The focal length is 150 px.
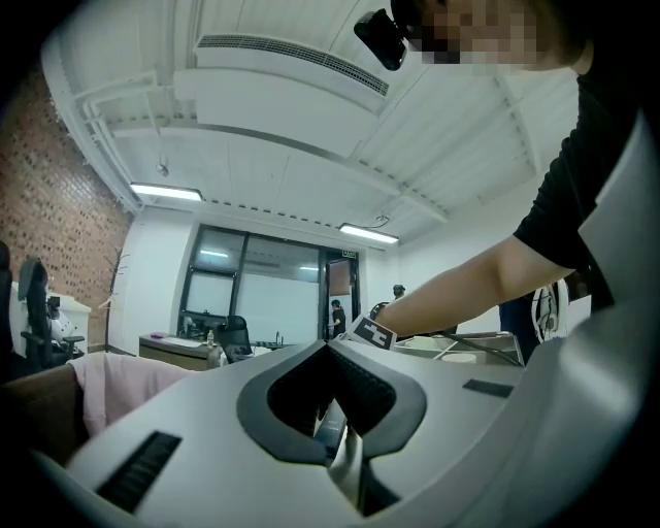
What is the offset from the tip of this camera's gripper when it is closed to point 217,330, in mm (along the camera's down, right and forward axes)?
(665, -1187, 1245)

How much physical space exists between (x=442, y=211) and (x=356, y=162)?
2135mm

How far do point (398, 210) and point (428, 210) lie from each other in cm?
55.7

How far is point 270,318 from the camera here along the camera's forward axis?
2792 mm

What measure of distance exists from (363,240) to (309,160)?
8.399ft

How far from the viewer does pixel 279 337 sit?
262.1 centimetres

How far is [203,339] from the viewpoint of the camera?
2.136 m

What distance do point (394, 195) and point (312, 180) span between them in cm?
125.1

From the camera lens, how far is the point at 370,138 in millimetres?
1492

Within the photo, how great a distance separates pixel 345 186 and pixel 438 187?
61.03 inches

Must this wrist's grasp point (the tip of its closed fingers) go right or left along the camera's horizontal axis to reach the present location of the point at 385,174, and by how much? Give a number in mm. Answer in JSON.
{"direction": "right", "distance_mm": 809}

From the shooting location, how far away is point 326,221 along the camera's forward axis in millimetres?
3208

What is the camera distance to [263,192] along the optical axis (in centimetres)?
231.0

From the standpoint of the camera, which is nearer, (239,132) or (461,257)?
(239,132)

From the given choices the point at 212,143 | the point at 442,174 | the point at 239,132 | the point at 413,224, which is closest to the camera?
the point at 239,132

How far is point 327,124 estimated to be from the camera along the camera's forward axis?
41.20 inches

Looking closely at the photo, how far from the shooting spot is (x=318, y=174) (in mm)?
2014

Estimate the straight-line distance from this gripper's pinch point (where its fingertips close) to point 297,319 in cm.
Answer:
316.3

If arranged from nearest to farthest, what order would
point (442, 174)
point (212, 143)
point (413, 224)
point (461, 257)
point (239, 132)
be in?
1. point (239, 132)
2. point (212, 143)
3. point (442, 174)
4. point (461, 257)
5. point (413, 224)

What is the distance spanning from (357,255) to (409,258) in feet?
4.431

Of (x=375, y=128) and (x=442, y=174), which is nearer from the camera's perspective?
(x=375, y=128)

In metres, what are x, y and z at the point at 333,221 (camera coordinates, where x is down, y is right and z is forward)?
(-0.869, 0.093, 3.207)

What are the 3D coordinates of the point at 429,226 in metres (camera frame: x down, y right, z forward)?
(-0.821, 2.279, 3.136)

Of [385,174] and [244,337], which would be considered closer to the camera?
[244,337]

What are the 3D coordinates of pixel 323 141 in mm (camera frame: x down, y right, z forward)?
(-1110, -54, 1220)

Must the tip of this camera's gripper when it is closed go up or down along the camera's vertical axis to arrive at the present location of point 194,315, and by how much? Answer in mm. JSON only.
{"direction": "down", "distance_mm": 863}

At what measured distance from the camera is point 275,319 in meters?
2.829
